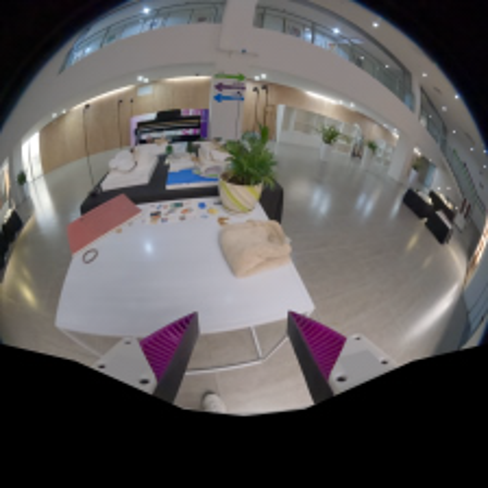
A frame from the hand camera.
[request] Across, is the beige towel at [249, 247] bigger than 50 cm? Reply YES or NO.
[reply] NO
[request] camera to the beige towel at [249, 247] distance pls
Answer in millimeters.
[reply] about 563 mm
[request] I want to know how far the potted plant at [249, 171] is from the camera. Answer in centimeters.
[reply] about 61.5 cm
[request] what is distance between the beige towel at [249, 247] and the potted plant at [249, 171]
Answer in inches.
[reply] about 10.3 in
